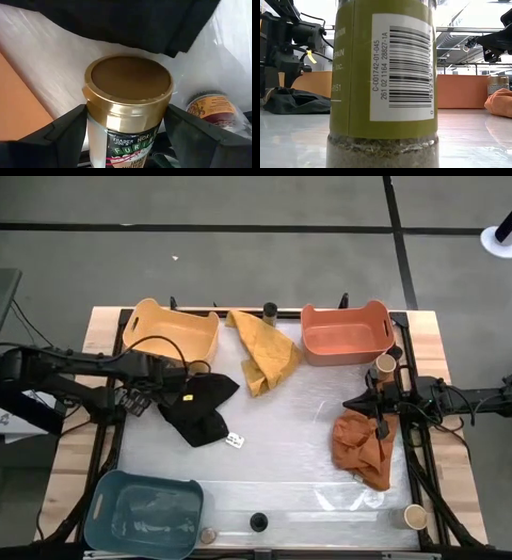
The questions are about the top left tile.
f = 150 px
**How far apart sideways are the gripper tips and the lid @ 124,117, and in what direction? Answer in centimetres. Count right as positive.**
-0.4

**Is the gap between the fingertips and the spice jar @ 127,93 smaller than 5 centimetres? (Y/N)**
Y.

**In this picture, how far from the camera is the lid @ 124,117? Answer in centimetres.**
8.4

